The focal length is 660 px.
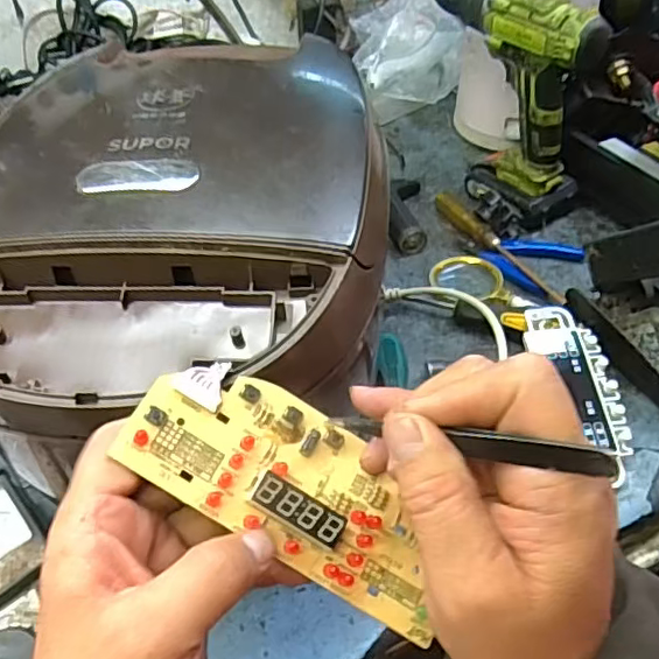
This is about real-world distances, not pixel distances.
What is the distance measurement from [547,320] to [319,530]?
35.6cm

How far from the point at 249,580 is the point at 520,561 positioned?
0.322 ft

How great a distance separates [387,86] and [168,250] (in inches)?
25.31

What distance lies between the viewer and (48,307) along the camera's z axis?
33.9 cm

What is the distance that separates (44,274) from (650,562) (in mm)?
450

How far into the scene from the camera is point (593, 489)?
0.690 ft

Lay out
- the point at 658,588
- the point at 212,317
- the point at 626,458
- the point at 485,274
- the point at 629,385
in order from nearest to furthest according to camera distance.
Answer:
the point at 658,588, the point at 212,317, the point at 626,458, the point at 629,385, the point at 485,274

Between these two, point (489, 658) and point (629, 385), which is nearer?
point (489, 658)

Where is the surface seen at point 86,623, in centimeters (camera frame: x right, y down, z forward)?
(-8.1, 9.9, 21.9)

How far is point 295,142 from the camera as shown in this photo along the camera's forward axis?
36.9 centimetres

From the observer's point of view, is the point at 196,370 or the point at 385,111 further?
the point at 385,111

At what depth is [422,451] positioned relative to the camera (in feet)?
0.74

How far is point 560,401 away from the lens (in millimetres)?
215

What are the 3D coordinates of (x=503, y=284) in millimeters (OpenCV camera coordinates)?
(168, -44, 640)

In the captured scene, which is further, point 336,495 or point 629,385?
point 629,385

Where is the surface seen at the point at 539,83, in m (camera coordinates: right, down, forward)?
(0.201, -0.236, 0.639)

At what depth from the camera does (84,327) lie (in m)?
0.33

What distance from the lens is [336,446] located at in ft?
0.96

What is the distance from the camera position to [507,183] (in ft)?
2.38

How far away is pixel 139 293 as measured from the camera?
0.34 m

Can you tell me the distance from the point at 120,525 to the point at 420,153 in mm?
686

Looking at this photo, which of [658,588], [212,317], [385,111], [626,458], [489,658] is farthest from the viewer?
[385,111]

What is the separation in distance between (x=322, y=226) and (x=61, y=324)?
142 mm
